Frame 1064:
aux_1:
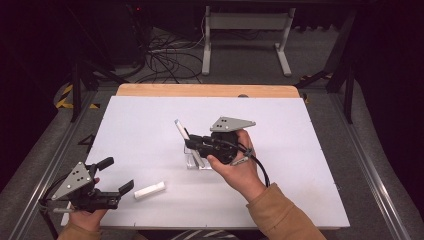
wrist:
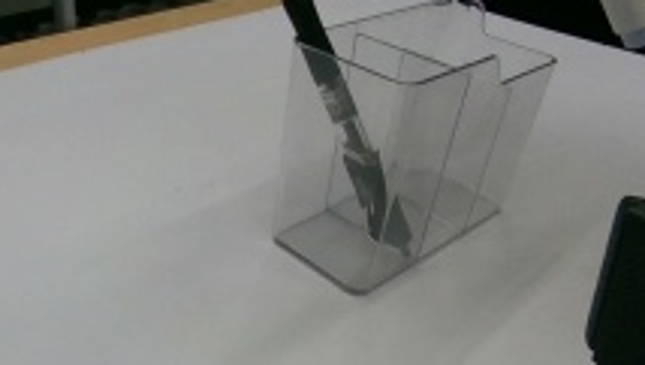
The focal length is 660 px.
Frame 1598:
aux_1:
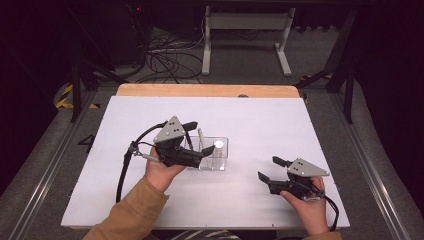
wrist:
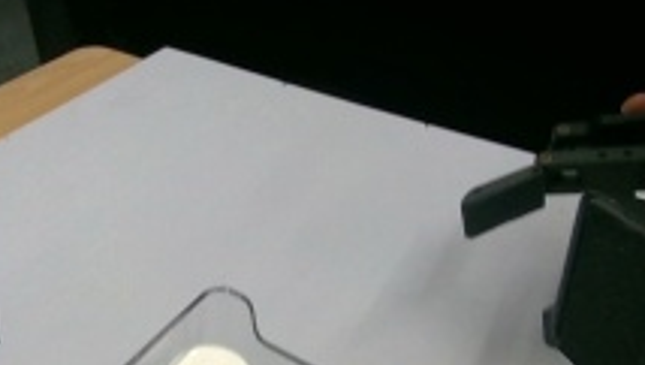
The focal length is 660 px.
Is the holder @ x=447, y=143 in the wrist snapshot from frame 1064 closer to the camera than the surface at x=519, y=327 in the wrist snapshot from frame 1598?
Yes.

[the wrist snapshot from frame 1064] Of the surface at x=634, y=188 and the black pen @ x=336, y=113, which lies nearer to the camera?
The black pen @ x=336, y=113.

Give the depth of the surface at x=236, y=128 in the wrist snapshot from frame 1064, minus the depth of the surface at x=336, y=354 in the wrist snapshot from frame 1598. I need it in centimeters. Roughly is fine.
11 centimetres.

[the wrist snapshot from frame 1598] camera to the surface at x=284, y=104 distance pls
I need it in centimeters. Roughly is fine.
54 centimetres.

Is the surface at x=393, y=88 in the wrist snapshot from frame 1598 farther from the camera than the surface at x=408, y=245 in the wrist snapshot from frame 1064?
Yes.

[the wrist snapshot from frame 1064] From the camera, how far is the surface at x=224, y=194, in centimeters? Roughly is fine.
36 centimetres.

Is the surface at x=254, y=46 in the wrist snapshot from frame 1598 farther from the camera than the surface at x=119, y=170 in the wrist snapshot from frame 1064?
Yes.

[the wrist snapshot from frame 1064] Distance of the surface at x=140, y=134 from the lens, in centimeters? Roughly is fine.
41 centimetres.

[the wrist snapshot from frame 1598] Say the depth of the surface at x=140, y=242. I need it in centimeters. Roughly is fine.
38 centimetres.

